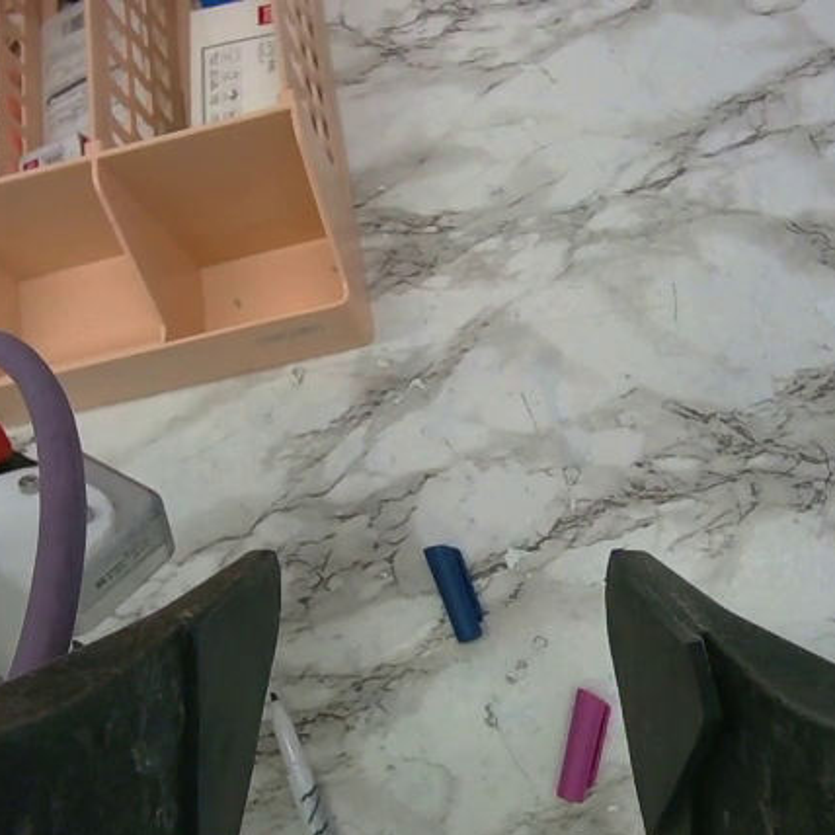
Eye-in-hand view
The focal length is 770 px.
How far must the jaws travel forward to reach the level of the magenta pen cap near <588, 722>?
about 3.3 centimeters
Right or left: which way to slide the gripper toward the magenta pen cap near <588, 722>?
right
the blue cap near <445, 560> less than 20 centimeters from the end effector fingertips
yes
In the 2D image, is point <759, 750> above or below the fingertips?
below
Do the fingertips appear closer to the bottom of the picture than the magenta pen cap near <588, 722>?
no
